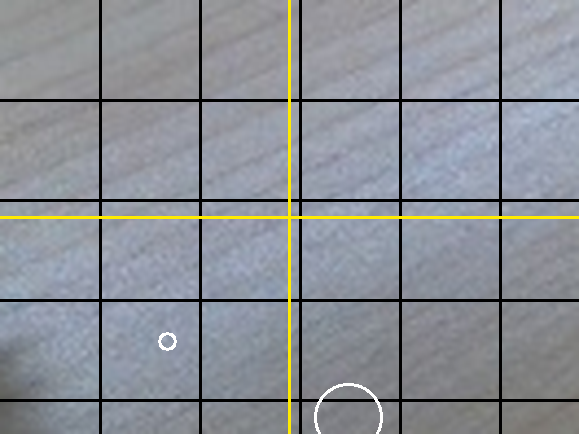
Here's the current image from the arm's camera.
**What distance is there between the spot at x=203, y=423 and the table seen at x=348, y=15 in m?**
0.054 m.

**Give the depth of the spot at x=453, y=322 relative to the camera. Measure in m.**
0.102 m.

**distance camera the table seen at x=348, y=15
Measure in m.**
0.120 m.

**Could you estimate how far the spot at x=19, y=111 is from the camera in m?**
0.113 m.

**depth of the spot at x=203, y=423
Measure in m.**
0.097 m.

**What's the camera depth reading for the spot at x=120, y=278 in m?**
0.104 m.

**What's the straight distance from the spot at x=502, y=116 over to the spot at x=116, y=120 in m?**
0.046 m.

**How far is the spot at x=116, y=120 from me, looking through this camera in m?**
0.113 m.

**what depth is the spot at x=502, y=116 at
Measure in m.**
0.113 m.

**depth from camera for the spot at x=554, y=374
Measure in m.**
0.099 m.

